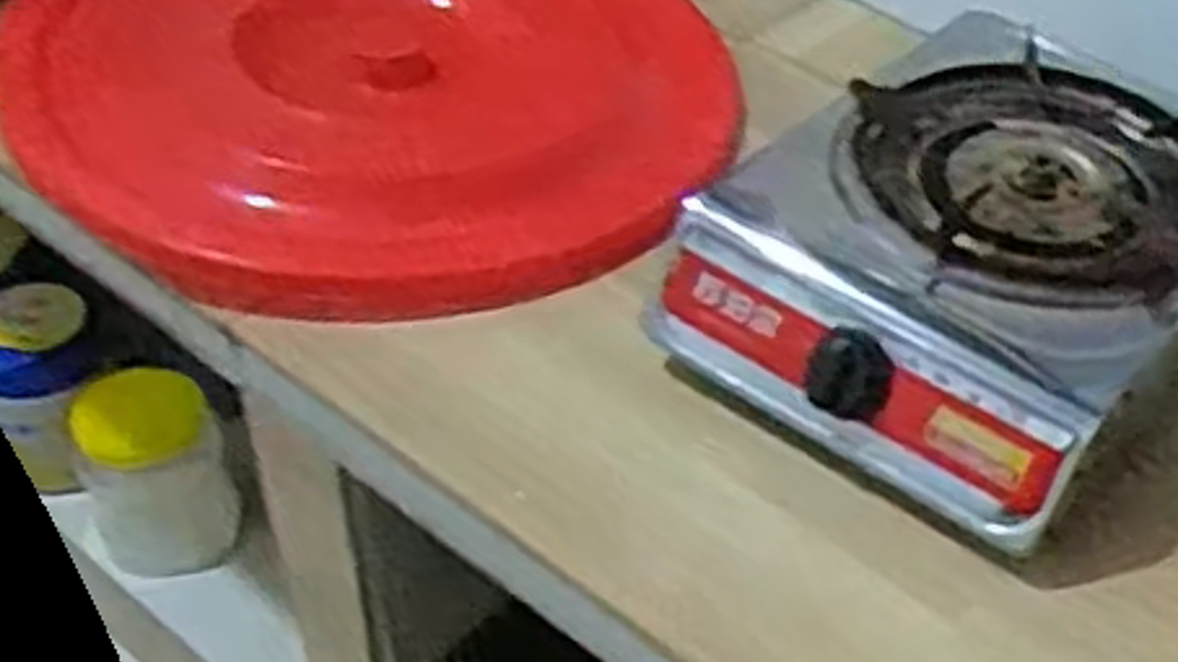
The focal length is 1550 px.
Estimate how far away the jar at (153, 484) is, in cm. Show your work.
Opposite edges: (126, 366), (188, 574)
True size ≈ 20.5 cm
Size in pixels = √((188 − 126)² + (574 − 366)²) = 217 px
Distance from the camera = focal length × true size / size in pixels = 1550 × 20.5 / 217 = 146.4 cm
